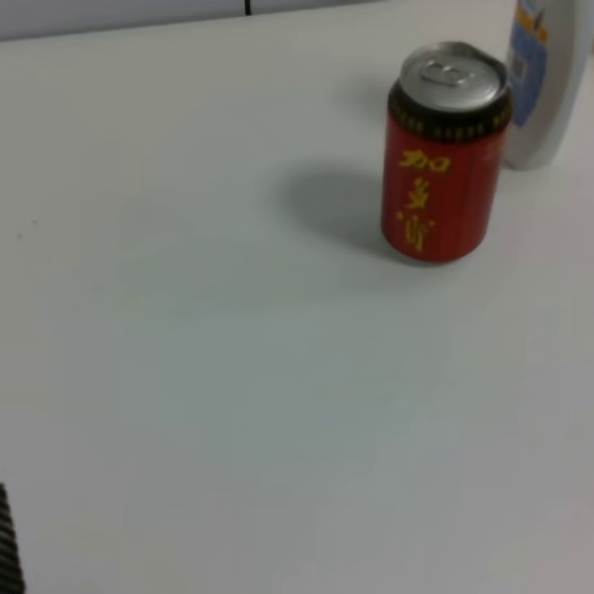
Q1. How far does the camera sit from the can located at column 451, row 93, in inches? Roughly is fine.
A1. around 16 in

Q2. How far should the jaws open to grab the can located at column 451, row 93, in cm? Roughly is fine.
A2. around 6 cm

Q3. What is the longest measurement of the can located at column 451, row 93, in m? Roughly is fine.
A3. around 0.12 m

